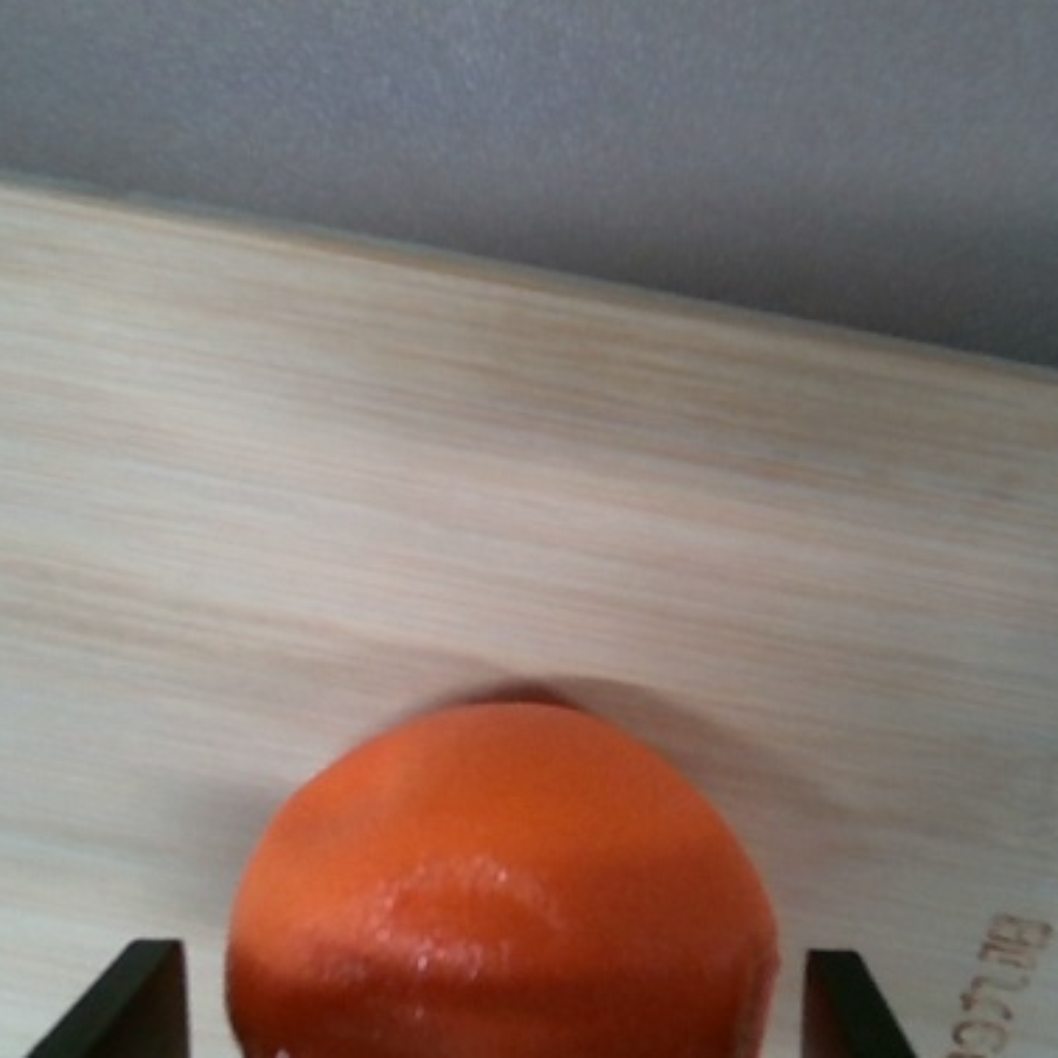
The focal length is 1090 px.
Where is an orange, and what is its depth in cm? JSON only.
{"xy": [503, 961], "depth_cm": 12.7}
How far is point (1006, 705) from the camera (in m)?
0.164
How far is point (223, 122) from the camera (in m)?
0.153
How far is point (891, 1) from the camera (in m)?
0.141
